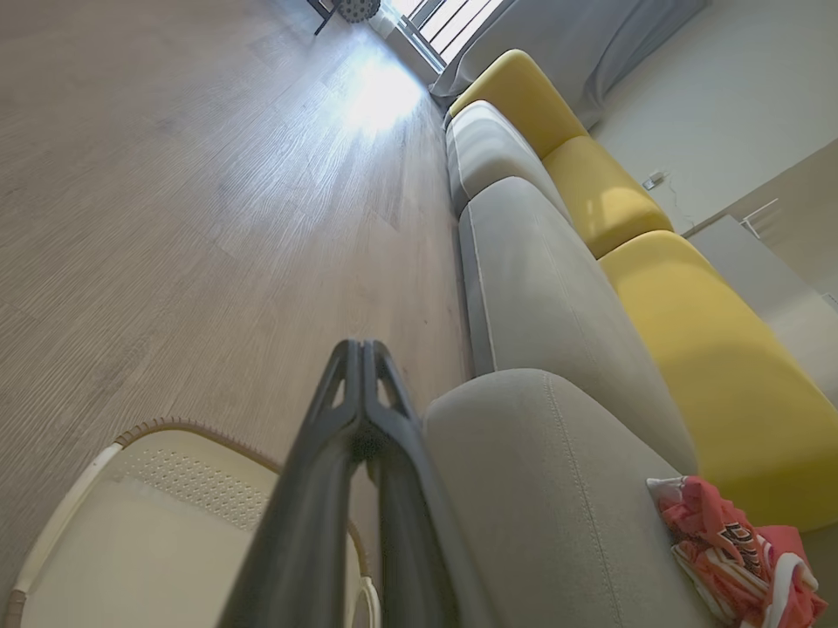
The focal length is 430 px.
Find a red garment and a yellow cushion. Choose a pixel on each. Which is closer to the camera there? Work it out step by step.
Red garment: at (745, 563), depth ≈ 43.8 cm
Yellow cushion: at (783, 460), depth ≈ 97.5 cm
Compare the depths: 43.8 < 97.5
Answer: red garment
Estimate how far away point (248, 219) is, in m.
0.890
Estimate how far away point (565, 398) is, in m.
0.614
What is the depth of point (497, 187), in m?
1.672
